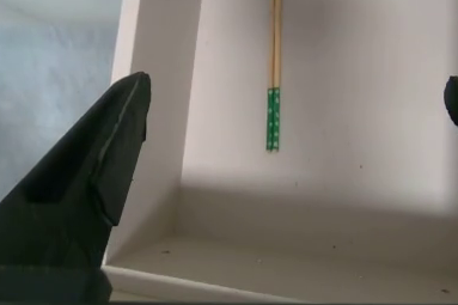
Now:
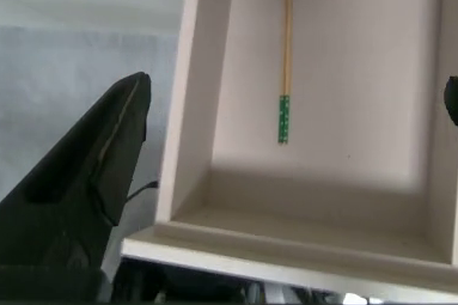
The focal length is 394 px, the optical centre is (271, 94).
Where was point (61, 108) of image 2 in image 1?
[32, 116]
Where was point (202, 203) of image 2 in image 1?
[166, 232]
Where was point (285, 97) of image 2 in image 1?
[274, 90]
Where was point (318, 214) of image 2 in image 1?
[322, 245]
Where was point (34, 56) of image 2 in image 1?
[2, 59]
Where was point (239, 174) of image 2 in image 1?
[217, 192]
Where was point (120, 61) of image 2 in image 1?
[96, 61]
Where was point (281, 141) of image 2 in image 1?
[270, 148]
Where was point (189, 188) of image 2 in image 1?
[142, 215]
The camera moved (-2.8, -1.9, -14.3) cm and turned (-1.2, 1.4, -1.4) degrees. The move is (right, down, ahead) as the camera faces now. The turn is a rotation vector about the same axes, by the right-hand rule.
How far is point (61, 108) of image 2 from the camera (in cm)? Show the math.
Match in image 1: (32, 116)
Lens distortion: small
Without the rotation = (32, 116) rotated by (1.2, -1.4, 1.4) degrees = (18, 102)
Disparity in x = 18 − 61 = -43 px
Pixels from centre = 18 − 271 = -253 px
Depth = (focal length × move right − pixels from centre × move ahead) ÷ disparity = (394 × (-2.8) − (-253) × (-14.3)) ÷ (-43) = (-1103.2 − 3617.9) ÷ (-43) = -4721.1 ÷ (-43) = 109.8 cm
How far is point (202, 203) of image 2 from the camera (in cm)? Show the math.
Match in image 1: (166, 232)
Lens distortion: small
Without the rotation = (166, 232) rotated by (1.2, -1.4, 1.4) degrees = (153, 221)
Disparity in x = 153 − 202 = -49 px
Pixels from centre = 153 − 271 = -118 px
Depth = (focal length × move right − pixels from centre × move ahead) ÷ disparity = (394 × (-2.8) − (-118) × (-14.3)) ÷ (-49) = (-1103.2 − 1687.4) ÷ (-49) = -2790.6 ÷ (-49) = 57.0 cm
